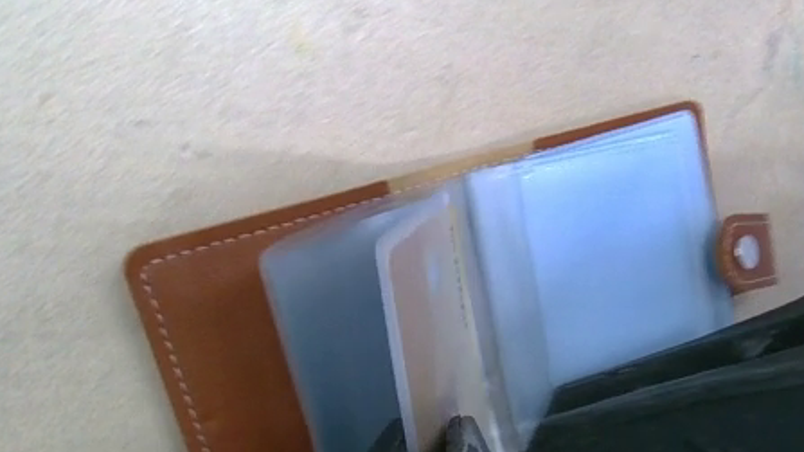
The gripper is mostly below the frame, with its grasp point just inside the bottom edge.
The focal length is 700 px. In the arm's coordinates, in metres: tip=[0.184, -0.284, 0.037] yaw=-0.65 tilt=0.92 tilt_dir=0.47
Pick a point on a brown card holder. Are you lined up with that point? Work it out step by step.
Brown card holder: at (195, 283)
Going straight down, the gripper lands at: (386, 416)
Error right in the picture ≈ -0.044 m
Error up in the picture ≈ 0.031 m
Picture right, in the arm's axes = (cos(yaw), sin(yaw)) = (cos(-0.65), sin(-0.65)) = (0.796, -0.605)
Picture up, in the arm's axes = (-sin(yaw), cos(yaw)) = (0.605, 0.796)
Move = error right · picture right + error up · picture up = -0.044 · (0.796, -0.605) + 0.031 · (0.605, 0.796) = (-0.016, 0.051) m
New position = tip + move = (0.184, -0.284) + (-0.016, 0.051) = (0.168, -0.233) m
Distance to move = √((-0.016)² + 0.051²) = 0.053 m
Lined up (within 0.02 m)? 0.053 ≥ 0.02, so no
